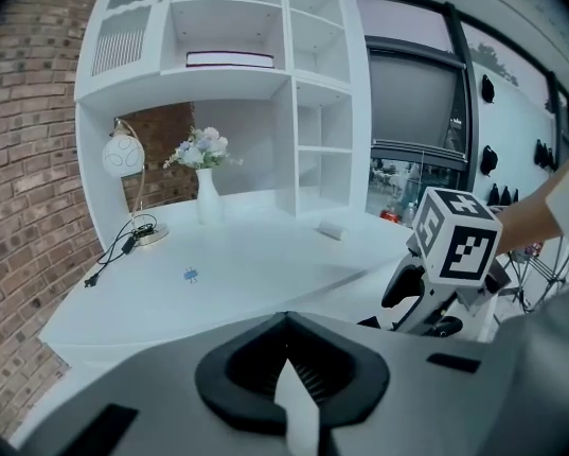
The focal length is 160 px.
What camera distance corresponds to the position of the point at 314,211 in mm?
618

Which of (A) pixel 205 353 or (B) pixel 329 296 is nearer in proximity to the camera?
(A) pixel 205 353

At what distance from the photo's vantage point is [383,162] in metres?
1.065

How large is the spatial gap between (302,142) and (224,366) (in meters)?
0.862

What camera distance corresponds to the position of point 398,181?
1.096m

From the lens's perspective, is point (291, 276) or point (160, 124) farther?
point (160, 124)

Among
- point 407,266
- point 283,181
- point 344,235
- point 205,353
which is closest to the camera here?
point 205,353

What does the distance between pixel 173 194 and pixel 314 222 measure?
0.870 meters

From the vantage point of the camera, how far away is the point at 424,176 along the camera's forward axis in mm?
1005

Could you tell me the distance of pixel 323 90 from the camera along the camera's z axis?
486 mm

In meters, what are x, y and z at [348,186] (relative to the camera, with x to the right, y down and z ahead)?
(0.279, -0.185, 0.666)

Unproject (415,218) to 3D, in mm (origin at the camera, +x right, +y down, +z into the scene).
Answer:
(163, -12, 166)

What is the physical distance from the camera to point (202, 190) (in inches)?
20.53

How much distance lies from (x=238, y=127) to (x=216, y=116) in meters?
0.195

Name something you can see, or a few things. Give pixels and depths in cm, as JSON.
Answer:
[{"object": "white desktop", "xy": [249, 274], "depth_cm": 29.7}]

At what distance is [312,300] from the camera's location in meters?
0.241

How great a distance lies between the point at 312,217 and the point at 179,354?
0.560 metres

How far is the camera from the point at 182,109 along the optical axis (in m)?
0.799
